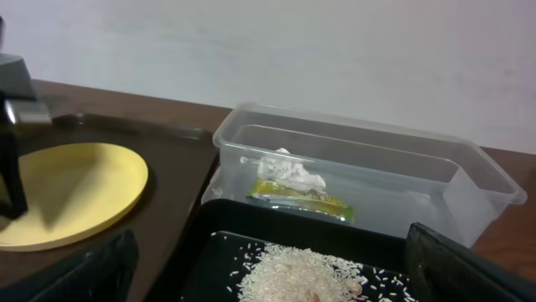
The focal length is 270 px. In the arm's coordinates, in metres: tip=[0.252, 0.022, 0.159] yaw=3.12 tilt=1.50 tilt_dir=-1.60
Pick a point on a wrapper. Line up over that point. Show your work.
Wrapper: pixel (301, 199)
Spot straight below the gripper: below the picture
Offset right in the picture ≈ 0.055 m
Offset up in the picture ≈ 0.200 m
Picture right, in the arm's axes = (cos(yaw), sin(yaw)) = (cos(3.12), sin(3.12)) = (-1.000, 0.022)
Picture up, in the arm's axes = (-sin(yaw), cos(yaw)) = (-0.022, -1.000)
Move = offset right × picture right + offset up × picture up = 0.055 × (-1.000, 0.022) + 0.200 × (-0.022, -1.000) = (-0.059, -0.199) m
Goal = tip + move = (0.252, 0.022) + (-0.059, -0.199) = (0.193, -0.177) m
Length of the move = √((-0.059)² + (-0.199)²) = 0.208 m
Already lined up (within 0.02 m)? 0.208 ≥ 0.02, so no
